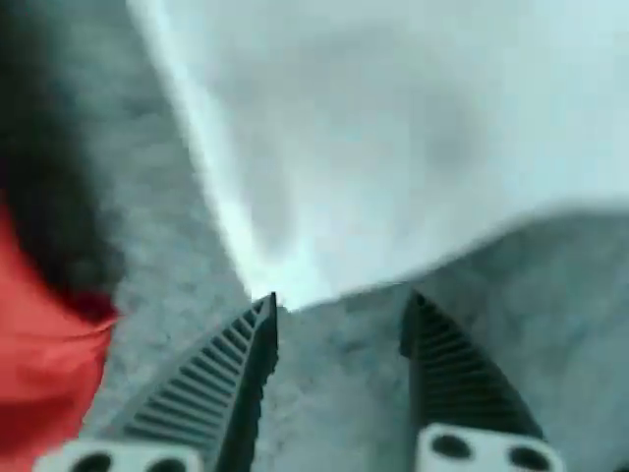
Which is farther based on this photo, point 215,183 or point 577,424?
point 577,424

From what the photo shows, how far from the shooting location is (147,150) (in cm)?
12.7

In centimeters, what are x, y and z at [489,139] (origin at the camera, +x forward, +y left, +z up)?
(13.5, -5.6, 2.8)

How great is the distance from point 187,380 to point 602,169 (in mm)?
137

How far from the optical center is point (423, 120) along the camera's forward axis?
13.1 cm

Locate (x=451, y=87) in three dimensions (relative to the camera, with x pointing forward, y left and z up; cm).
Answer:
(12.6, -4.1, 4.0)

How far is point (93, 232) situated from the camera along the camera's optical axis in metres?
0.14

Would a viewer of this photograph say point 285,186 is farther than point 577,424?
No

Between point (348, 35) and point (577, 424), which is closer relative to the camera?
point (348, 35)

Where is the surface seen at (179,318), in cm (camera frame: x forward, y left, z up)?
(16.7, 4.7, -3.2)

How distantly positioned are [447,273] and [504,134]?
0.181 feet

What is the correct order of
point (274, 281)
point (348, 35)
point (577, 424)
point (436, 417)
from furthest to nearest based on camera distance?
point (577, 424) → point (274, 281) → point (348, 35) → point (436, 417)

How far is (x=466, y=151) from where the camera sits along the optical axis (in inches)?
5.41

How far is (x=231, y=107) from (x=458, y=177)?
7.3 cm

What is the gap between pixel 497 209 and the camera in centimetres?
14.9

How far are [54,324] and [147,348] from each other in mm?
44

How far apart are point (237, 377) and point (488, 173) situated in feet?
0.33

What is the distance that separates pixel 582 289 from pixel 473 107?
9.5 centimetres

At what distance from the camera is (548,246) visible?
16.0 cm

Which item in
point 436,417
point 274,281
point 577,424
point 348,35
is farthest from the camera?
point 577,424

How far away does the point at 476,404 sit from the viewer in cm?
8.5

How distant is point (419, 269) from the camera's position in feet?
0.54

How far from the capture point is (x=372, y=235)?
15.3 cm
